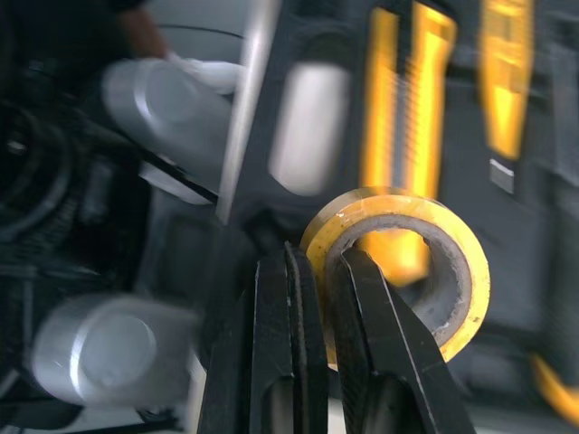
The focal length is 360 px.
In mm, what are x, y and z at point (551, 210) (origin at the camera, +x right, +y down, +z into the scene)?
(101, -3, 135)

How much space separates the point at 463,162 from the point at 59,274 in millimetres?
284

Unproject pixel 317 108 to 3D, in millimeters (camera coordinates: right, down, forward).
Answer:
(13, -51, 164)

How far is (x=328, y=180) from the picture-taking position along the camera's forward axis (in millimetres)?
150

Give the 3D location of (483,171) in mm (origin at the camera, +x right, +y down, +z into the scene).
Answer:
(79, -19, 143)

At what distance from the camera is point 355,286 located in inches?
2.91

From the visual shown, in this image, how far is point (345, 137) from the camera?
0.154 m

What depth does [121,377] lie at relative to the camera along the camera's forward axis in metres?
0.267

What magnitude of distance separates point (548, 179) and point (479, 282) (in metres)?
0.080

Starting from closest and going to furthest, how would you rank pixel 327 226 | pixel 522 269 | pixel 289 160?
pixel 327 226 < pixel 522 269 < pixel 289 160

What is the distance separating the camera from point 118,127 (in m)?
0.332

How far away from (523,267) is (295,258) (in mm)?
97

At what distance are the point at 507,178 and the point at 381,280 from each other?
0.099 metres

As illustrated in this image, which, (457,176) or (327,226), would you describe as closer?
(327,226)

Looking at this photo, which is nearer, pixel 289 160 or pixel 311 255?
pixel 311 255

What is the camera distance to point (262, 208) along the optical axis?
0.470ft

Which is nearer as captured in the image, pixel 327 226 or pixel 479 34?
pixel 327 226

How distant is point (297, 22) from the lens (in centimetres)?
16.6

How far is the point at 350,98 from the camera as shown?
0.521 feet

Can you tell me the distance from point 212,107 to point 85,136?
0.462 ft

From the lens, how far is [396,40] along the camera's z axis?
0.541 ft

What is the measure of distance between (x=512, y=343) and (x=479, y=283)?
0.055 metres

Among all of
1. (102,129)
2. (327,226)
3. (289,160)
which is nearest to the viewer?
(327,226)
